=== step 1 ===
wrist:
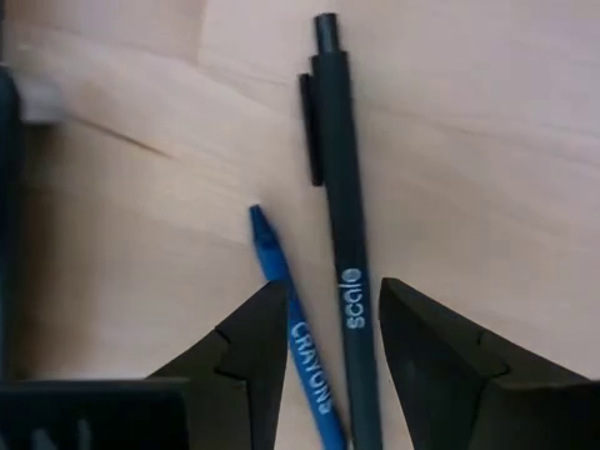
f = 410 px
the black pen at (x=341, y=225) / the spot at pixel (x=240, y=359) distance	2.3 inches
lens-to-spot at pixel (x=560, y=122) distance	4.2 inches
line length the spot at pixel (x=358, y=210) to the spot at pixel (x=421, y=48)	1.8 inches
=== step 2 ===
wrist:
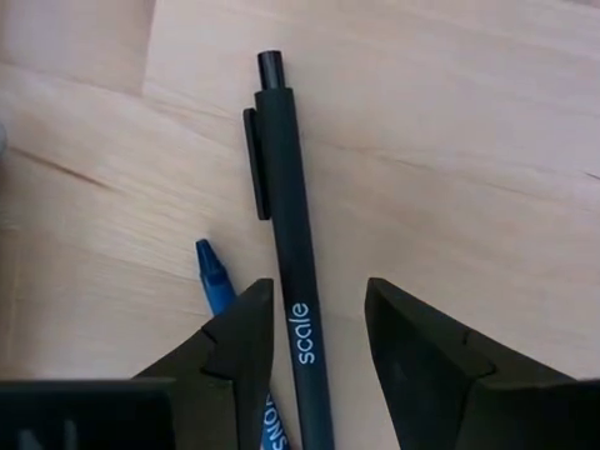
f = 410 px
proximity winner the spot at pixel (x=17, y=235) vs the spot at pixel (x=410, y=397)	The spot at pixel (x=410, y=397)
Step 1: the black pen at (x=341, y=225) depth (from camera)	4.5 inches
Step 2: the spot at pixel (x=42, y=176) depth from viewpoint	4.6 inches
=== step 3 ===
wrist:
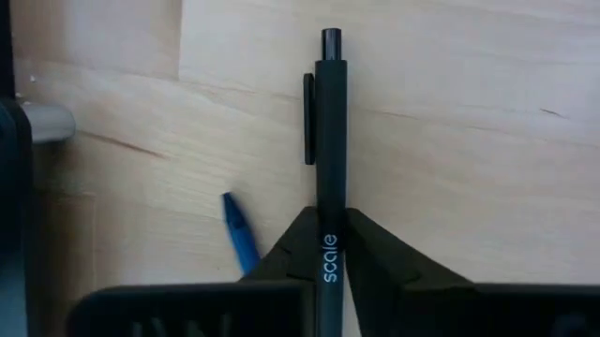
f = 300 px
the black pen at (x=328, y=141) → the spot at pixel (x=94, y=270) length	4.4 inches
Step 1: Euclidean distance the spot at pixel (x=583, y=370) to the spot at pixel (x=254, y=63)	5.2 inches
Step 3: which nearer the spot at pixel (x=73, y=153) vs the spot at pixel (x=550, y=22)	The spot at pixel (x=550, y=22)
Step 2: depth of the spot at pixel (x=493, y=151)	4.4 inches
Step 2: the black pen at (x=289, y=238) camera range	4.3 inches
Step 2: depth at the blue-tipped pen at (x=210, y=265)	4.5 inches
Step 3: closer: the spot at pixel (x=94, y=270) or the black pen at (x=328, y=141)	The black pen at (x=328, y=141)
